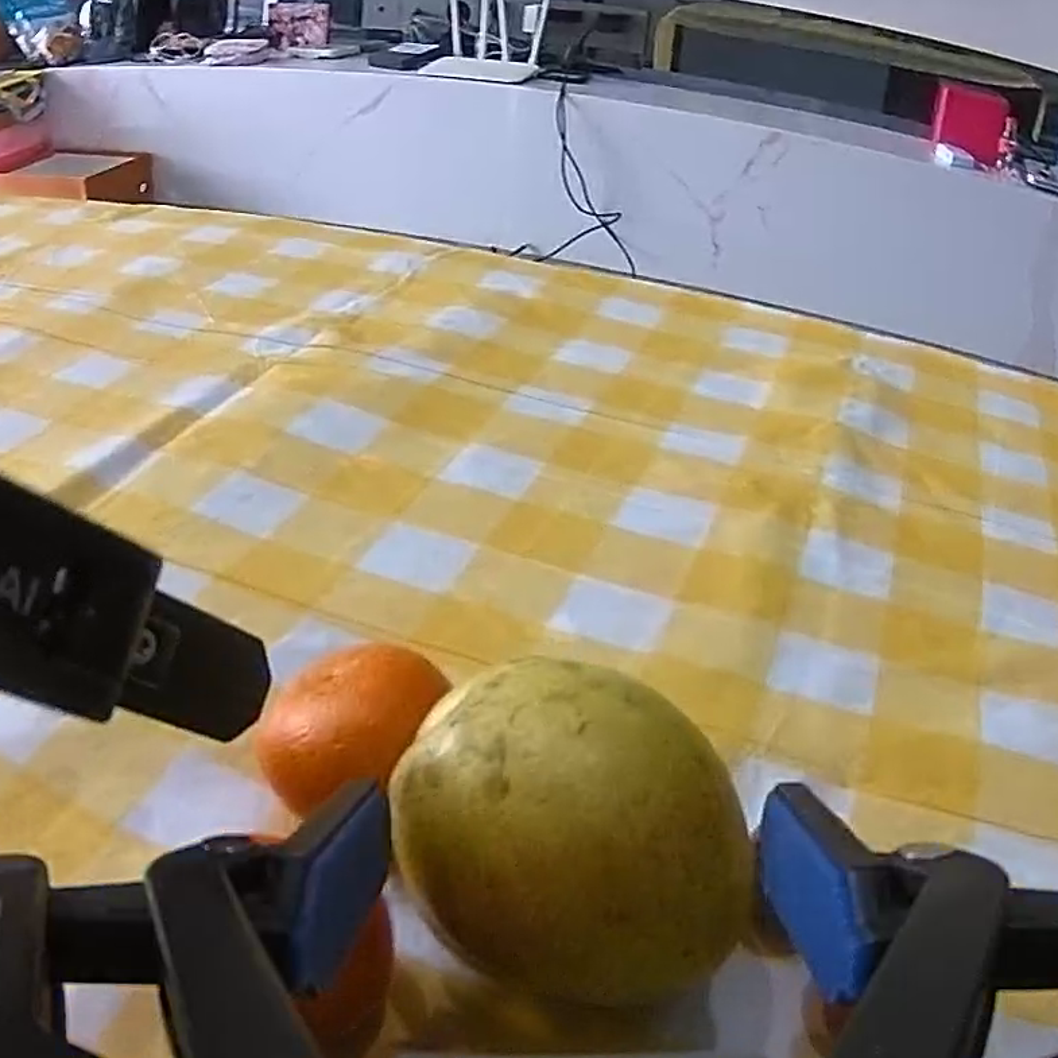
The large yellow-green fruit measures 6 cm across.
